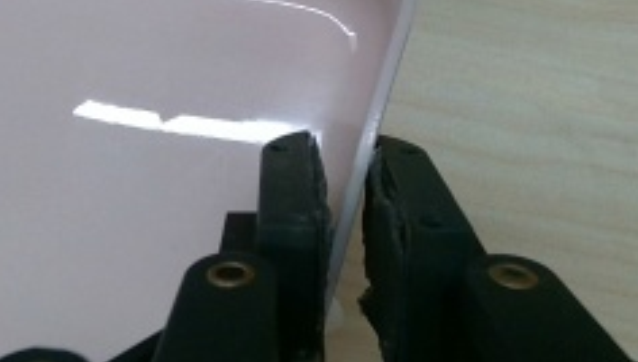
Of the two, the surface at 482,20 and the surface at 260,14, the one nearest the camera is the surface at 260,14.
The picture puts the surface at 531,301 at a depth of 6.9 centimeters.
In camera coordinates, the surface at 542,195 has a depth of 19.9 centimeters.
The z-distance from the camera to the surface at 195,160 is 17.9 centimeters.
